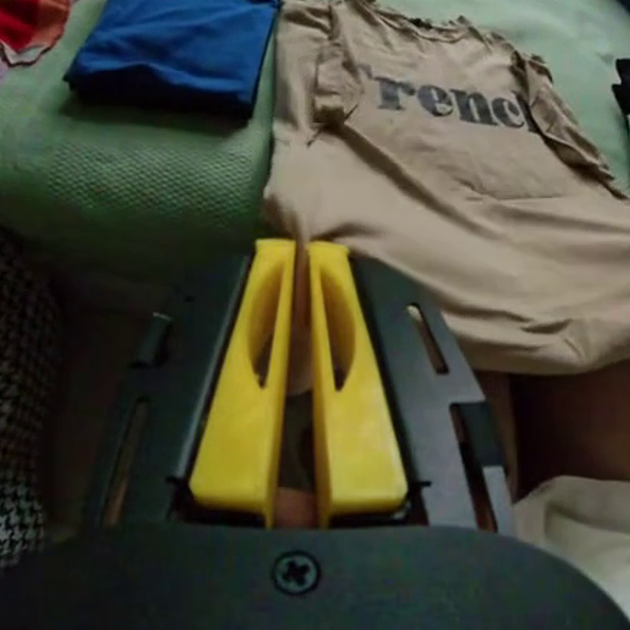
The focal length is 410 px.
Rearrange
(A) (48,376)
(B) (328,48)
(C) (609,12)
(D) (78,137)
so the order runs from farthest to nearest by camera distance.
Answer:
1. (C) (609,12)
2. (A) (48,376)
3. (B) (328,48)
4. (D) (78,137)

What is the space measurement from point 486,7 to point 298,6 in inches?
21.68

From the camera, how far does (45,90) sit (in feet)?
1.505

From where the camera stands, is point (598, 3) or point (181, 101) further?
point (598, 3)

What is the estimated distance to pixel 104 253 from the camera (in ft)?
1.663

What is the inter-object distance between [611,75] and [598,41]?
0.829 feet

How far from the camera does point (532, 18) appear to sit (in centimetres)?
82.8

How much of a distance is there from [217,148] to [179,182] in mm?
71

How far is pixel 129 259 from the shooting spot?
51.4cm

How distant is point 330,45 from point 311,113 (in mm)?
174

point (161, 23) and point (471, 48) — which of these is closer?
point (161, 23)

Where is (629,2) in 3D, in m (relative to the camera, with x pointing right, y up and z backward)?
(1.473, 1.366, -1.151)

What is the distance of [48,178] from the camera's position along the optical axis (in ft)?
1.429

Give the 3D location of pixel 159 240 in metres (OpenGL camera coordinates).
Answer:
(-0.196, 0.091, -0.484)

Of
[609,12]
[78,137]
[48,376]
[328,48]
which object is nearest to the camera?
[78,137]

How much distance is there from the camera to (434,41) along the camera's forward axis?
61.6cm

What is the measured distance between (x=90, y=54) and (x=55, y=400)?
28.65 inches

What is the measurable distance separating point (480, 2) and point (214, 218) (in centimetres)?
93.1

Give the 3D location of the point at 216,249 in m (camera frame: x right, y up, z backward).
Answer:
(-0.120, 0.078, -0.478)

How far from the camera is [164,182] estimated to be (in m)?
0.468

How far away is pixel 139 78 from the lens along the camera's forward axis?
458 mm

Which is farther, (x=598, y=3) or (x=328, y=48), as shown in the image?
(x=598, y=3)

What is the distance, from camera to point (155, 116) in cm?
49.3
